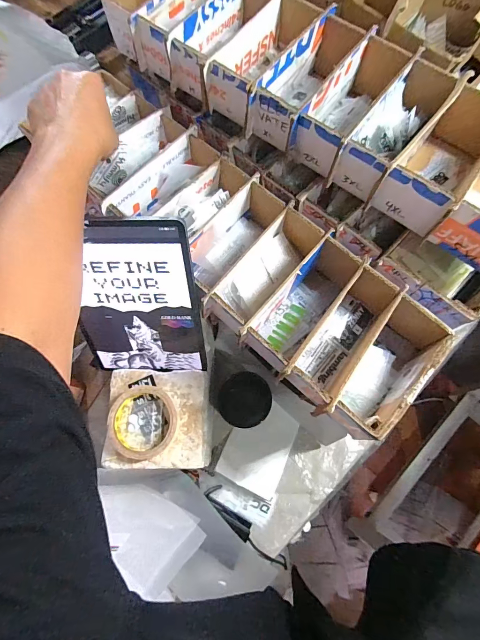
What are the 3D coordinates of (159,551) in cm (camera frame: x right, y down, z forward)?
(-9.9, 28.4, 42.7)

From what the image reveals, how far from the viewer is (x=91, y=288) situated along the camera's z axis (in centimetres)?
41.6

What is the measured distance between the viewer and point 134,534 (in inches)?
17.06

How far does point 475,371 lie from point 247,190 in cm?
103.7

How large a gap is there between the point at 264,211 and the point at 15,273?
336 mm

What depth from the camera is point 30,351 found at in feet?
0.73

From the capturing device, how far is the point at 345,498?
121.7 centimetres

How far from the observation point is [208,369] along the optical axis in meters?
0.53

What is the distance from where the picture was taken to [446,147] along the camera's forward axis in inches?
18.14

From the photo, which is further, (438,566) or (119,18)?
(119,18)

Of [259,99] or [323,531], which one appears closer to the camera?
[259,99]

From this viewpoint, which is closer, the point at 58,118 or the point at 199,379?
the point at 58,118

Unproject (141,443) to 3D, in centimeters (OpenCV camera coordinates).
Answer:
(-13.6, 17.0, 48.0)

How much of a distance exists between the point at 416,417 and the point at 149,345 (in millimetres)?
1153

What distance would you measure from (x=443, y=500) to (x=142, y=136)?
4.570 feet

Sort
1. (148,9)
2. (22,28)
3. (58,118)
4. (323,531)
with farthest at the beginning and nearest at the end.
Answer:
(323,531) → (22,28) → (148,9) → (58,118)

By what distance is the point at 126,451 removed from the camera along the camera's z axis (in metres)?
0.47

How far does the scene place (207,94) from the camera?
1.523 ft

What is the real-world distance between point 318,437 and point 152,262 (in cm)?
39.7

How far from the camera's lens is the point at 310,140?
432 mm

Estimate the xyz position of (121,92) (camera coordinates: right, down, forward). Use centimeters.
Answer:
(-18.1, -34.6, 53.1)

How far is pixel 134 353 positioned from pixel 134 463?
0.487 ft

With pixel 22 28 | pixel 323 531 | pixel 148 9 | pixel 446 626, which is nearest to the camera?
pixel 446 626
